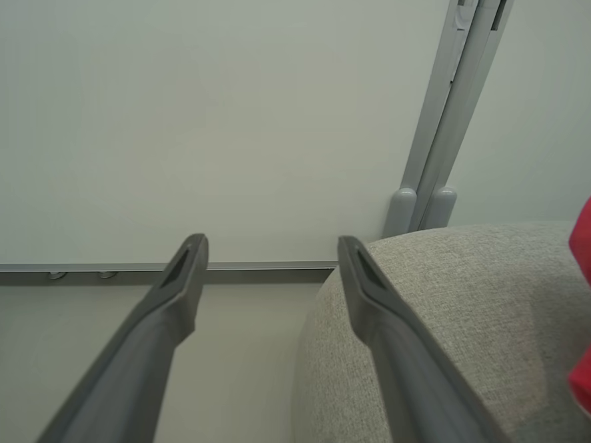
how far between pixel <45, 73> and pixel <22, 178>
In mm, please. Roughly is fine. 180 mm
how far between pixel <26, 207> and pixel <542, 259>
In mm, please. Roughly is fine. 665 mm
how far between pixel <200, 263> and pixel <214, 374>
In mm, please. Roughly is fine. 478 mm
Let me know whether pixel <214, 374> is farther from the camera than 300 mm. yes
I'm trying to figure out if pixel <130, 18> or pixel <542, 259> is closer to the camera. Which? pixel <542, 259>
Which one is farther, camera-wise: pixel <26, 207> or pixel <200, 263>? pixel <26, 207>
Depth ordering question: pixel <45, 73> in front of pixel <22, 178> relative to the camera? yes
